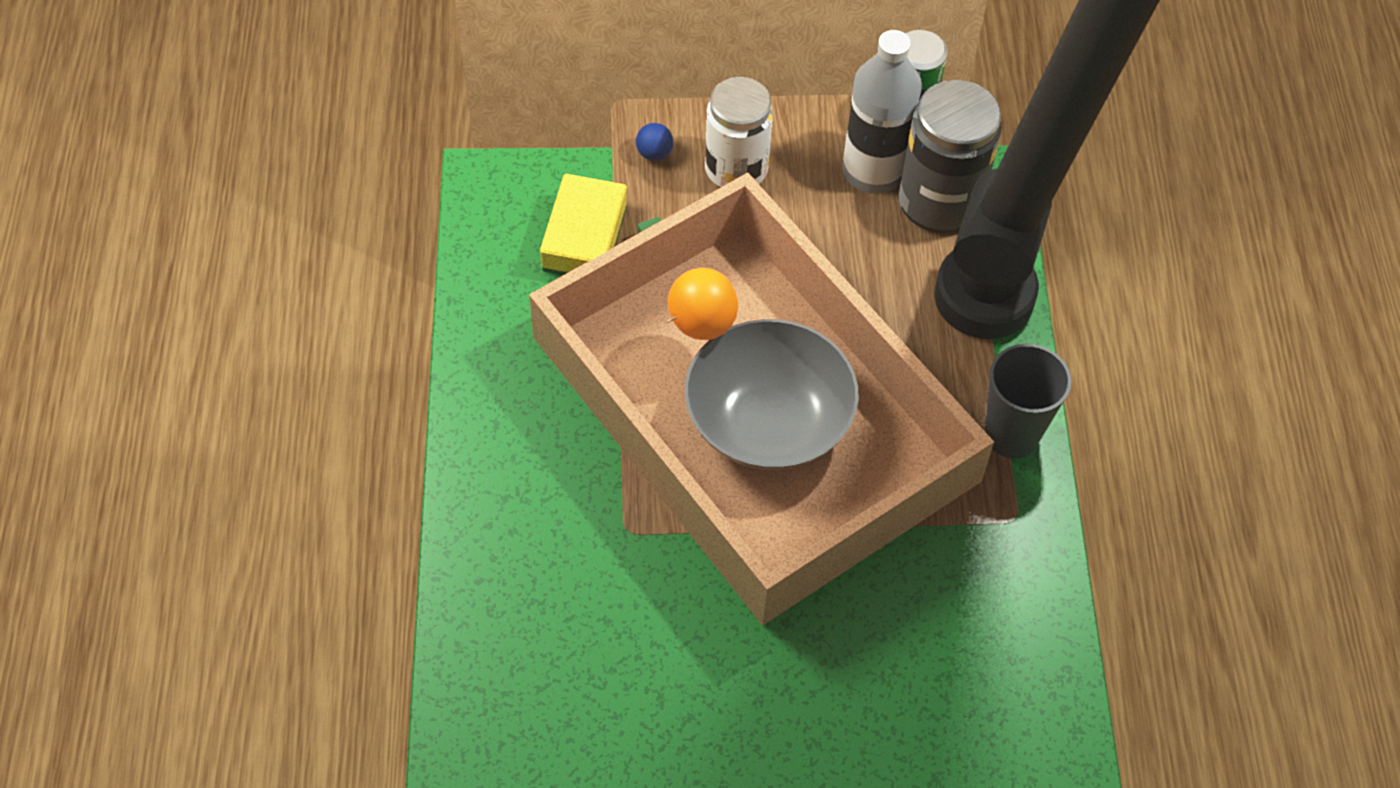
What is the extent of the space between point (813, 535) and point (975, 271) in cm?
29.8

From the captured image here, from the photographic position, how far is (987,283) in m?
1.796

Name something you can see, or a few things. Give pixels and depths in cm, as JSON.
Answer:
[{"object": "jar", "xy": [948, 153], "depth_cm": 182.1}, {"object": "ball", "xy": [654, 141], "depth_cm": 194.1}]

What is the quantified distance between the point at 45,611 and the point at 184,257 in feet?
1.975

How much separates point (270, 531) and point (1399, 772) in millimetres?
1558

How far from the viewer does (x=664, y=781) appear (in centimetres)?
161.6

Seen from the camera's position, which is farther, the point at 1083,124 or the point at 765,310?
the point at 765,310

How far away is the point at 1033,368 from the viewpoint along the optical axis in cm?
175.8

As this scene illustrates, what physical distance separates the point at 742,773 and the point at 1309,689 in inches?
47.15

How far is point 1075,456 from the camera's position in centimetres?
270.5

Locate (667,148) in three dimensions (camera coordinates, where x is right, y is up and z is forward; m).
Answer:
(-0.034, 0.256, 1.949)

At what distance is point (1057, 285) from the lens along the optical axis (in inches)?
112.75

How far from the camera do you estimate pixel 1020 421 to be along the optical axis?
171.8 centimetres

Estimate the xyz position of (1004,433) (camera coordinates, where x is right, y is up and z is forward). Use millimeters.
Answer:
(285, -37, 1752)

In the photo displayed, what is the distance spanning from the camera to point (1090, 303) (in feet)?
9.343

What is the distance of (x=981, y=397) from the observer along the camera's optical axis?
1.828 m

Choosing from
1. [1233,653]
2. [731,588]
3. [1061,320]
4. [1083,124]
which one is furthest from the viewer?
[1061,320]

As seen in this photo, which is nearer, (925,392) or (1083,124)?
(1083,124)
